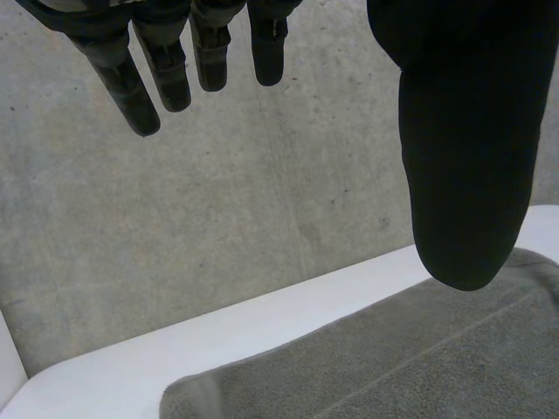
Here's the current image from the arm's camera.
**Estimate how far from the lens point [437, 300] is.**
19.3 inches

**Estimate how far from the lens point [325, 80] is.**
28.6 inches

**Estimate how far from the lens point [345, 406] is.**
13.9 inches

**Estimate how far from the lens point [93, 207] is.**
25.2 inches

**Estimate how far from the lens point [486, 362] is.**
14.1 inches

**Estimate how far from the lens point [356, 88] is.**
29.3 inches

